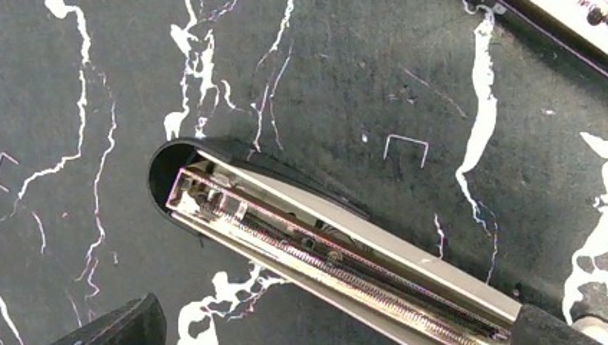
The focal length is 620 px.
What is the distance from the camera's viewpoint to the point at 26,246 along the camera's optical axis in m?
0.24

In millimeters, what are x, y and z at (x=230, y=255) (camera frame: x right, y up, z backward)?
(-25, -29, -217)

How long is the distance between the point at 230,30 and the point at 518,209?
0.11 metres

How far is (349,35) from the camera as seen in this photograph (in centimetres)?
19.4

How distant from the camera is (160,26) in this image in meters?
0.21

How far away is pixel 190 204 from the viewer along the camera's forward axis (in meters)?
0.19

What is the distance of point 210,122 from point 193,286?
5.9 centimetres

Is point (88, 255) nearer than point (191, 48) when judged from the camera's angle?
No

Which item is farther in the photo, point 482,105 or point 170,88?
point 170,88

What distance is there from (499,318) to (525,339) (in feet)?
0.16

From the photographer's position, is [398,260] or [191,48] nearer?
[398,260]

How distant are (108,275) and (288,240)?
0.08m

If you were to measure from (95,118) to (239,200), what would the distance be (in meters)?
0.07

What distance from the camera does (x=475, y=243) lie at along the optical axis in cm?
19.2

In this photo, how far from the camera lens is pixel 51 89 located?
22.7 centimetres

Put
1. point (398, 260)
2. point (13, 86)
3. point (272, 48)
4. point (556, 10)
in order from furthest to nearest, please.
point (13, 86), point (272, 48), point (398, 260), point (556, 10)

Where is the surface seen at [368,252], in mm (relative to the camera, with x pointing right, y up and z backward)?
(19, -24, -183)

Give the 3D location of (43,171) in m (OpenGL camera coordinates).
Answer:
(-0.094, 0.000, -0.233)

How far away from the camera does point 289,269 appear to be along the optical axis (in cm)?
18.7

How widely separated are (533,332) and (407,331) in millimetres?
59

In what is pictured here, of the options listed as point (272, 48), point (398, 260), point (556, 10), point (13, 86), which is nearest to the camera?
point (556, 10)

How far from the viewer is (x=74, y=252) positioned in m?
0.23

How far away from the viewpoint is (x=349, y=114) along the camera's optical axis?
0.20m
